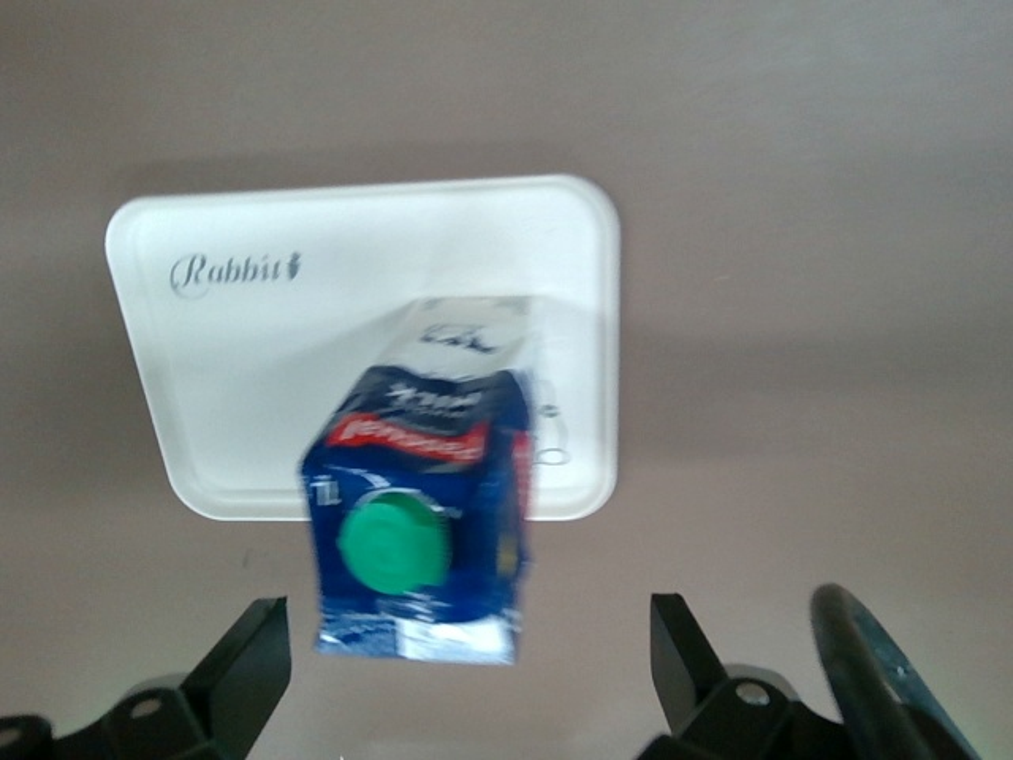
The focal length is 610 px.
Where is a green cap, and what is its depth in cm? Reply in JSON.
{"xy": [391, 542], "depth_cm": 19.8}
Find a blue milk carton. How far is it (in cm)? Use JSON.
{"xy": [417, 474], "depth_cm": 20.1}
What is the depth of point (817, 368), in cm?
37.2
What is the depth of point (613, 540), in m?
0.427
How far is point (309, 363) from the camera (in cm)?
39.2
